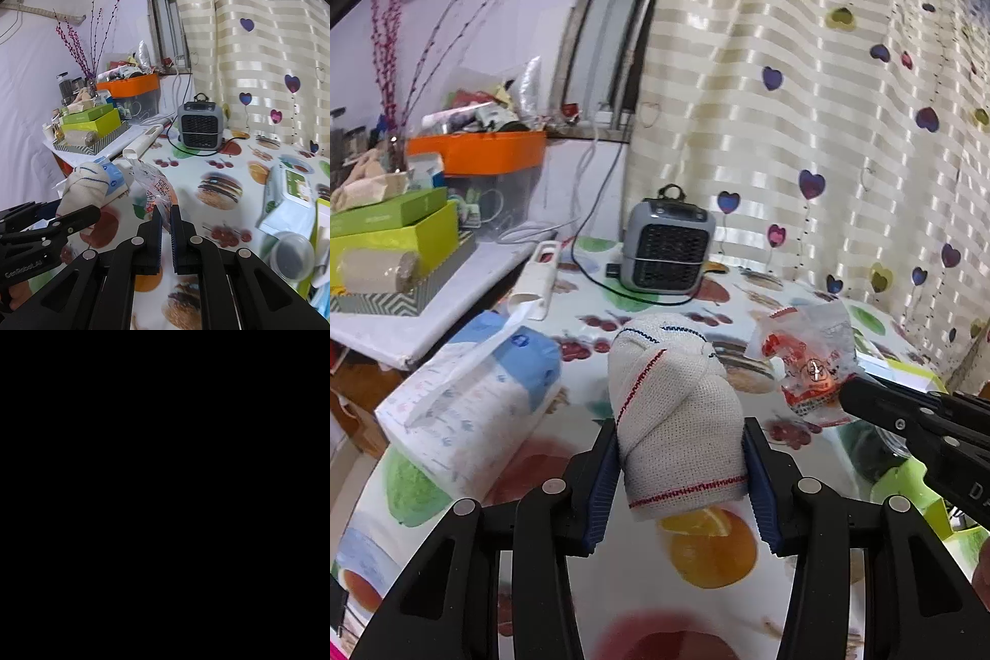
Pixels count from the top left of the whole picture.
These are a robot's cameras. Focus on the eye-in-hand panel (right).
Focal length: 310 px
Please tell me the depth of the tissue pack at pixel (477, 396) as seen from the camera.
17.4 centimetres
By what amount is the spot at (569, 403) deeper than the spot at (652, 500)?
18.3 centimetres
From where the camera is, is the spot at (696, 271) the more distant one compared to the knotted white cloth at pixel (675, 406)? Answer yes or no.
yes
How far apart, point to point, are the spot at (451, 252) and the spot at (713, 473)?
53.8 centimetres
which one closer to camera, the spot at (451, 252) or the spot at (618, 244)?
the spot at (451, 252)
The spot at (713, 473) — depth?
8.7 centimetres
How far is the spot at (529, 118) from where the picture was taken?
49.4 centimetres
